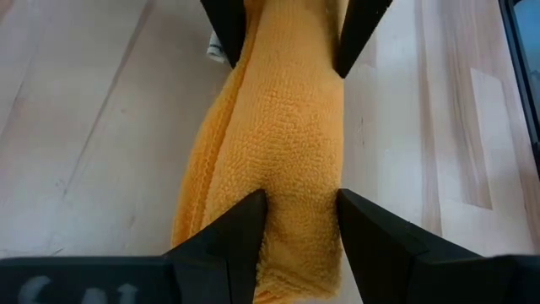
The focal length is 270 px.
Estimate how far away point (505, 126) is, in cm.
18.3
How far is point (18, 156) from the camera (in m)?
0.094
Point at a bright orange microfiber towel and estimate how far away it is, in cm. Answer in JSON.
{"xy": [268, 147], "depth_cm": 10.9}
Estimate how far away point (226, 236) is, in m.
0.067
